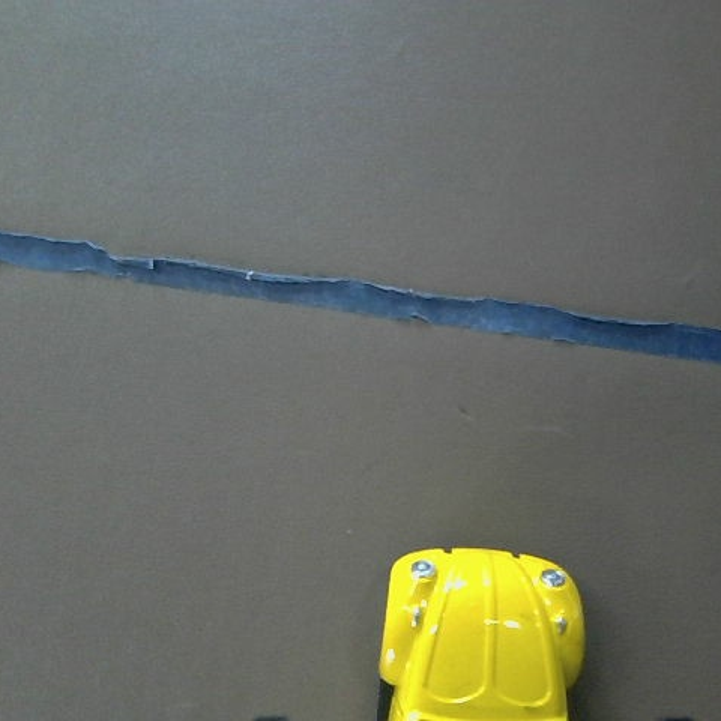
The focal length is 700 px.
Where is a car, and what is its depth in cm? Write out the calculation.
Location: (484, 634)
Endpoints: (383, 634), (583, 634)
Apparent size = 583 - 383 = 200 px
Actual size: about 4.6 cm
Depth = focal length * actual size / apparent size = 700 * 4.6 / 200 = 16.1 cm
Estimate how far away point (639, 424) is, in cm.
19.4
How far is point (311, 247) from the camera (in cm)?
19.6
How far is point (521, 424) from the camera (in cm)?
19.2
